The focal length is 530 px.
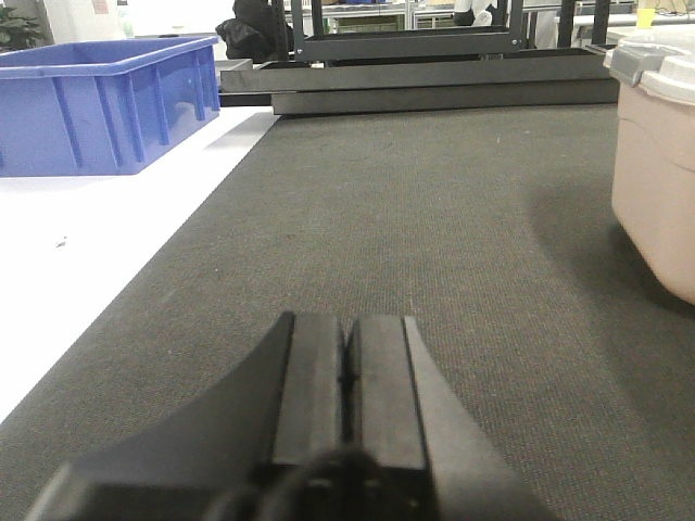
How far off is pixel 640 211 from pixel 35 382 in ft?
1.392

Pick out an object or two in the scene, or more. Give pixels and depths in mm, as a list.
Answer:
- blue open plastic crate (103, 103): 751 mm

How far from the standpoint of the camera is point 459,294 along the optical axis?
0.397 metres

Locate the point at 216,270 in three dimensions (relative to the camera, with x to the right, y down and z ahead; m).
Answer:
(-0.101, 0.030, 0.458)

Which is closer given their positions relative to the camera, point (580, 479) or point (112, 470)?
point (112, 470)

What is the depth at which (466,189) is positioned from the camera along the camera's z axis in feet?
1.974

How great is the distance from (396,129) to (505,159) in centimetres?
22.5

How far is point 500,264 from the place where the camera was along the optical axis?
1.421ft

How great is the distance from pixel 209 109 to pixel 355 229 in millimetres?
595

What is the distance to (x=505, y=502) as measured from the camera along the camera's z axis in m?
0.063

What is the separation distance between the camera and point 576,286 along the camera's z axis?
1.289ft

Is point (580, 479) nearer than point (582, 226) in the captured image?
Yes

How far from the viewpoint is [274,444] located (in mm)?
71

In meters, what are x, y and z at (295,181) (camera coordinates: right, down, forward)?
(-0.050, -0.068, 0.674)

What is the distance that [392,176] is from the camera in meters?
0.661

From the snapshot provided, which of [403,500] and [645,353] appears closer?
[403,500]

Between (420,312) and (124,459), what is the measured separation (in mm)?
329

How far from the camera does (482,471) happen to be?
69 millimetres
